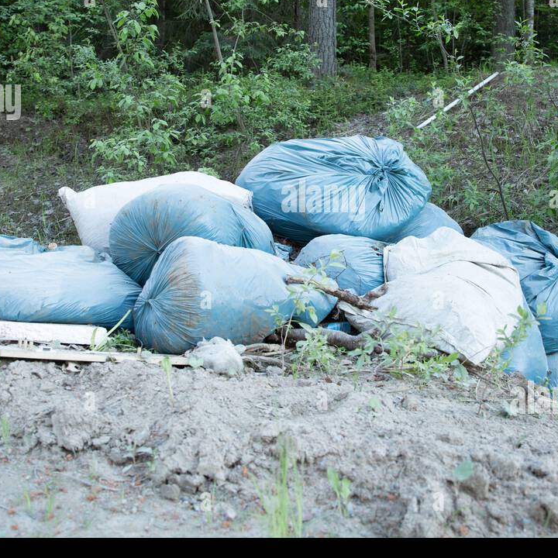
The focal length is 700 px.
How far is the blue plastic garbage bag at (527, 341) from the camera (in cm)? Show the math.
Endpoints: (527, 306), (507, 372)
Physical size ≈ 28.8 cm
Size in pixels = √((527 − 507)² + (372 − 306)²) = 69 px
Depth = focal length × physical size ÷ size in pixels = 700 × 28.8 ÷ 69 = 292.2 cm
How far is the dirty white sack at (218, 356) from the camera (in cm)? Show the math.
Endpoints: (185, 353), (244, 370)
Physical size ≈ 22.2 cm
Size in pixels = √((244 − 185)² + (370 − 353)²) = 61 px
Depth = focal length × physical size ÷ size in pixels = 700 × 22.2 ÷ 61 = 254.8 cm
